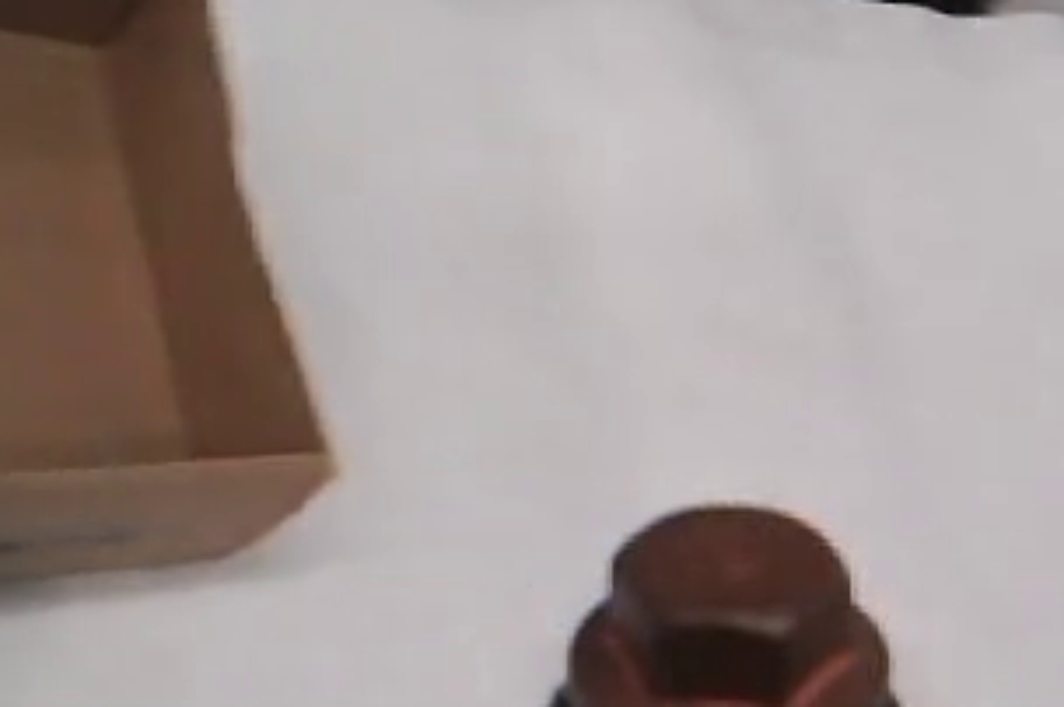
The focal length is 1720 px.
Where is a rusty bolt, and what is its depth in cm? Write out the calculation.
Pixel: (726, 649)
Endpoints: (575, 637), (880, 637)
Span in the image = 880 - 575 = 305 px
Physical span ~ 1.9 cm
Distance = focal length * physical span / span in the image = 1720 * 1.9 / 305 = 10.7 cm
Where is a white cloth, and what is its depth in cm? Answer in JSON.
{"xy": [642, 236], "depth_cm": 54.9}
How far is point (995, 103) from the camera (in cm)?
74.9
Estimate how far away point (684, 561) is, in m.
0.10
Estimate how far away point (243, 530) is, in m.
0.38
